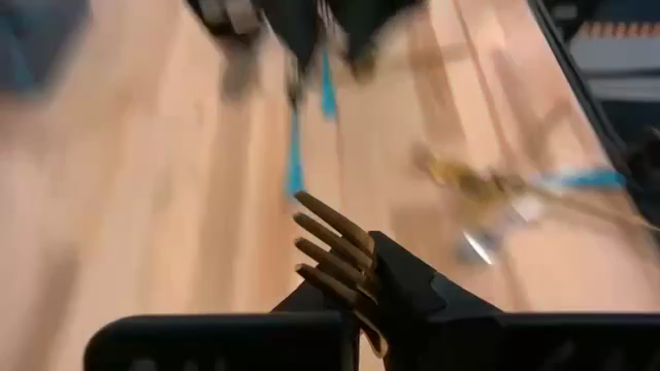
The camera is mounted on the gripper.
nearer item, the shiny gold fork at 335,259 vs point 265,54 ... The shiny gold fork at 335,259.
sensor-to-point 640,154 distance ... 29.4 centimetres.
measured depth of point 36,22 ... 34.9 centimetres.
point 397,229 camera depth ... 29.3 centimetres.
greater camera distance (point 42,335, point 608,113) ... Point 608,113.
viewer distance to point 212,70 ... 38.3 centimetres.
